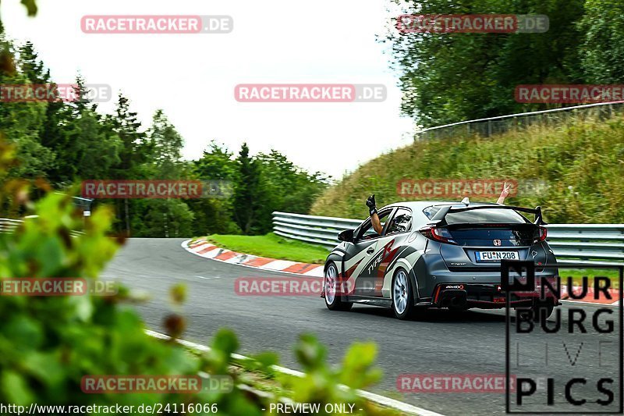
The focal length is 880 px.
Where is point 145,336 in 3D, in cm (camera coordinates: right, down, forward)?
(-35, 27, 182)

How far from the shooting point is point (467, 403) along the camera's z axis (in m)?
6.16

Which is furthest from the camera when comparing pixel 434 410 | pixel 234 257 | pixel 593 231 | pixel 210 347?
pixel 234 257

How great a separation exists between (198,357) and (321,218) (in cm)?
2283

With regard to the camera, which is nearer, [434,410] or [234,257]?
[434,410]

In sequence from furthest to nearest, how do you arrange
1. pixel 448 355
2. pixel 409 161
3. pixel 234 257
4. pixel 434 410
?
pixel 409 161 → pixel 234 257 → pixel 448 355 → pixel 434 410

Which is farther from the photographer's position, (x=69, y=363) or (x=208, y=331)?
(x=208, y=331)

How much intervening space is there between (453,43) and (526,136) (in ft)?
35.8

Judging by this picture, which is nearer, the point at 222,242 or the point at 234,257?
the point at 234,257

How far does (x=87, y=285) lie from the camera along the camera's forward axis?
1776 millimetres

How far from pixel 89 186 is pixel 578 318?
60.2 meters

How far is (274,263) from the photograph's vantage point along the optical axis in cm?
2148

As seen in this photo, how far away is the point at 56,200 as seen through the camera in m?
1.85

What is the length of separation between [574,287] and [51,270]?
13.6 metres

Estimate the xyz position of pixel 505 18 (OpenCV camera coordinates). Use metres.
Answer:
(7.69, -7.56, 34.97)

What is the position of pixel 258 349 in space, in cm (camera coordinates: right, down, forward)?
(-51, 136, 844)

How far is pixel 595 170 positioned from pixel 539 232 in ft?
46.9

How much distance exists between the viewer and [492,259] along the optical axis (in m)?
10.5

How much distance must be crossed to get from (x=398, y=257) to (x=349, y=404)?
30.0ft

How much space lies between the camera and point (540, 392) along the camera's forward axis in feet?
21.3

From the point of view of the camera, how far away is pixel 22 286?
1.72m

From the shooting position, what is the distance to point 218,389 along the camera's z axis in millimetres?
1988

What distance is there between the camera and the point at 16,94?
2515 inches
